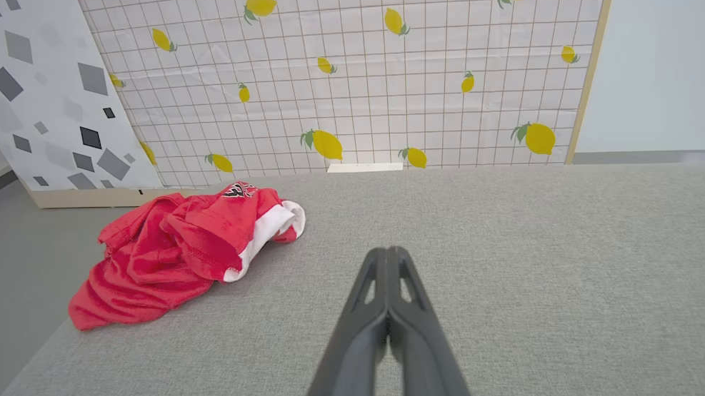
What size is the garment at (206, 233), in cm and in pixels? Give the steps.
True size ≈ 21.3 cm
Edges: (71, 298), (280, 199)
Size in the image = sqrt((280 - 71)^2 + (298 - 199)^2) = 231 px
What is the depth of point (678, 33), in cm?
87.3
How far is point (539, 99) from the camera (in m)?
0.873
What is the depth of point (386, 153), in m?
1.001
